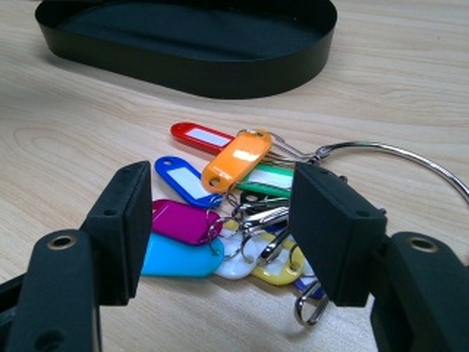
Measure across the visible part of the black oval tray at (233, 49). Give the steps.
Physical span ~ 24.6 cm
Edge pixels: (50, 49), (329, 49)
Span in the image = 329 - 50 = 279 px
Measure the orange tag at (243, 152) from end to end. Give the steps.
Physical span ~ 4.8 cm
Edge pixels: (207, 189), (265, 131)
Span in the image = sqrt((265 - 207)**2 + (189 - 131)**2) = 82 px
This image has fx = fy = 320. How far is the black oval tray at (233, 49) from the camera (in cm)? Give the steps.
Distance = focal length * physical span / span in the image = 320 * 24.6 / 279 = 28.2 cm
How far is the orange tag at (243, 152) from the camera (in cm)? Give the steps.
Distance = focal length * physical span / span in the image = 320 * 4.8 / 82 = 18.7 cm
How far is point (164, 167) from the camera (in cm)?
18.1
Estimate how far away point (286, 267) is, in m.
0.134
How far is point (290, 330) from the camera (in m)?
0.124
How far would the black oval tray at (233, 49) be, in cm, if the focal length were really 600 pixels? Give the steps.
Distance = focal length * physical span / span in the image = 600 * 24.6 / 279 = 52.9 cm
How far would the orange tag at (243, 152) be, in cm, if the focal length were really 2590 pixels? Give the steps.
Distance = focal length * physical span / span in the image = 2590 * 4.8 / 82 = 151.6 cm
